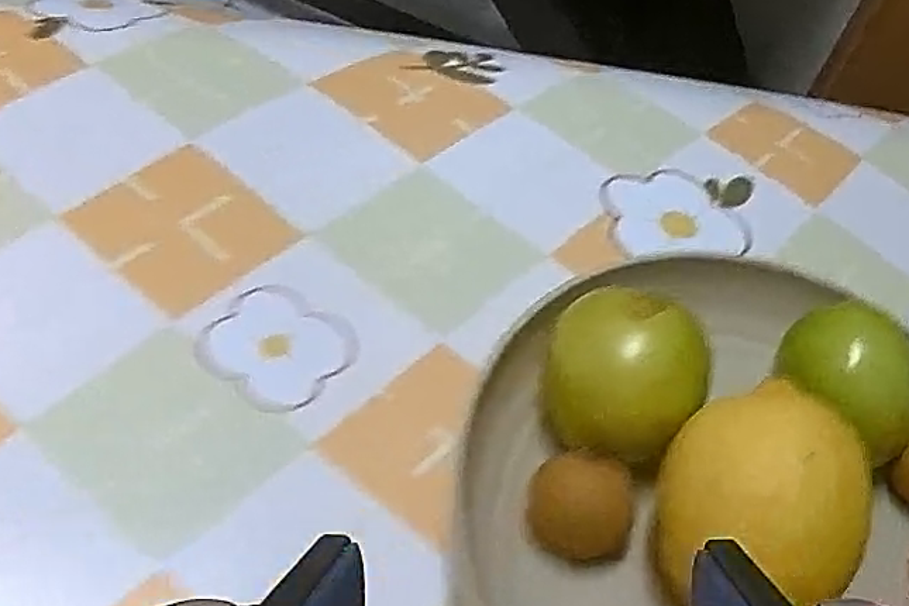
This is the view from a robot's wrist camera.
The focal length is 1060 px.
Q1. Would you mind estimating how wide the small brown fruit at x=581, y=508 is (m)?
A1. 0.028 m, roughly.

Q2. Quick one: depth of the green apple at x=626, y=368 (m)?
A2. Roughly 0.272 m.

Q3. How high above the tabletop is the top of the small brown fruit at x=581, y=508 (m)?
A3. Its top is 0.027 m up.

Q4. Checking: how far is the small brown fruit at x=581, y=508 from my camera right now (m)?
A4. The camera is 0.266 m from the small brown fruit at x=581, y=508.

